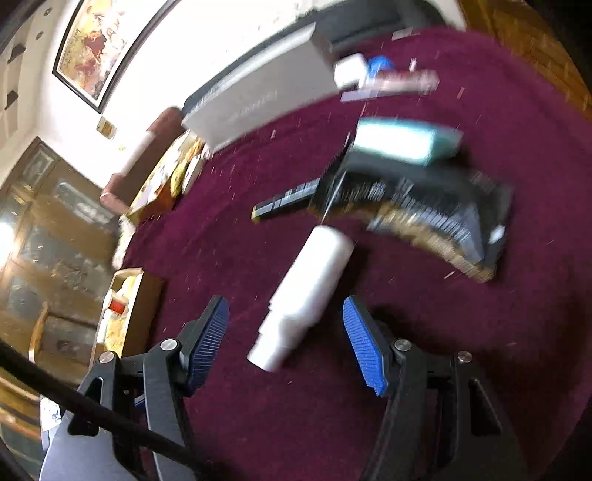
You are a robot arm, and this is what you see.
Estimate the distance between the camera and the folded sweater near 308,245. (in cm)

No folded sweater in view, so I can't say.

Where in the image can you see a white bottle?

305,296

